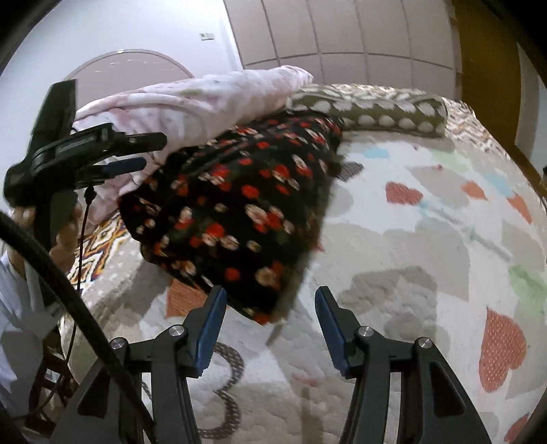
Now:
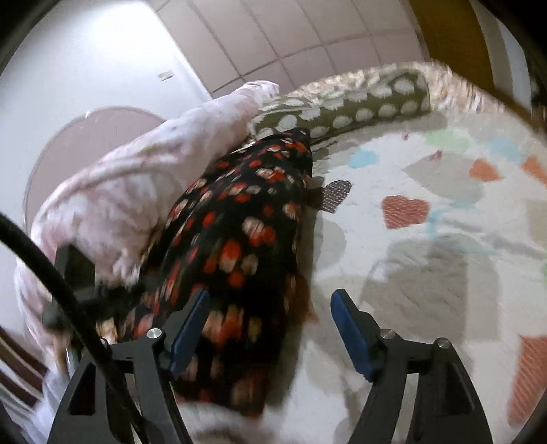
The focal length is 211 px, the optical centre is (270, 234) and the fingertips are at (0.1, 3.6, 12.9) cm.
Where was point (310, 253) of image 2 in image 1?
[324, 204]
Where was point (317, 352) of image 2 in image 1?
[320, 277]
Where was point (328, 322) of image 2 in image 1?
[332, 253]
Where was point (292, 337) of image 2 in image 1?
[300, 265]
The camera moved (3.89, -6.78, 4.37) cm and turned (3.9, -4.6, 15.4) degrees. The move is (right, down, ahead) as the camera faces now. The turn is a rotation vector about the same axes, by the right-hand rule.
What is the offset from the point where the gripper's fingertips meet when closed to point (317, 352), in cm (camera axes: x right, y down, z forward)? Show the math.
Match in image 1: (320, 277)
Lens distortion: too large to triangulate
Estimated depth: about 14.8 cm
Right of the camera: about 3.9 cm
Down from the camera: about 9.5 cm
Offset = (right, down, depth) - fingertips = (3.9, 9.5, 14.8) - (0.1, 3.6, 12.9) = (3.8, 5.9, 1.9) cm
Is that point where the fingertips would close? no
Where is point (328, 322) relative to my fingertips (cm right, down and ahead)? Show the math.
Match in image 1: (332, 253)
Lens distortion: too large to triangulate
Estimated depth: about 17.1 cm
Right of the camera: about 5.2 cm
Down from the camera: about 7.9 cm
Offset = (right, down, depth) - fingertips = (5.2, 7.9, 17.1) - (0.1, 3.6, 12.9) = (5.1, 4.3, 4.2) cm
Is that point where the fingertips would close? no
